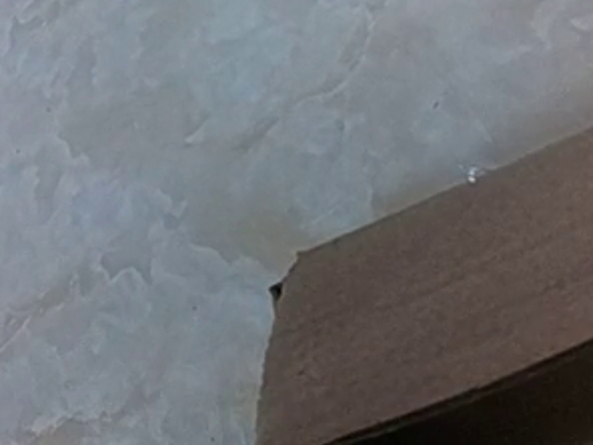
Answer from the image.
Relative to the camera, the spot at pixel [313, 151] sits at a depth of twenty-three centimetres.
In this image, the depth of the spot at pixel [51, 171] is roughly twenty-seven centimetres.
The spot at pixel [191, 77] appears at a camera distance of twenty-six centimetres.
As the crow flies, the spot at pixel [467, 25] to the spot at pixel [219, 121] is nine centimetres.
